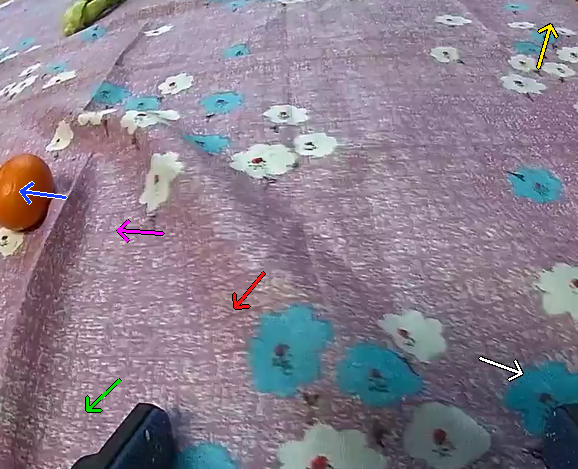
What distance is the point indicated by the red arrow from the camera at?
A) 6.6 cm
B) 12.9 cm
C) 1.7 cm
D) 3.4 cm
B
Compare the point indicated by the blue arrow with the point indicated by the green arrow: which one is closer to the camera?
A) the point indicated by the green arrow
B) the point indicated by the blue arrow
A
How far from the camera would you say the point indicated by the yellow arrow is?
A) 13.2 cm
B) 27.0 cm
B
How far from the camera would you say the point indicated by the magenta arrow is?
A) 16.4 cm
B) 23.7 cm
A
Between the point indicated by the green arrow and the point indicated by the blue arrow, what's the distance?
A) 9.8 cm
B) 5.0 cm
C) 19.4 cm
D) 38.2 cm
A
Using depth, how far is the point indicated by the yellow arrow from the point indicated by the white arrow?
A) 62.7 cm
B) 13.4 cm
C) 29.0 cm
C
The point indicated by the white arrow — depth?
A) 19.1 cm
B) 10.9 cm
B
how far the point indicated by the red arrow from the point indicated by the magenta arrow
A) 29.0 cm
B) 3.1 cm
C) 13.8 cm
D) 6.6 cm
D
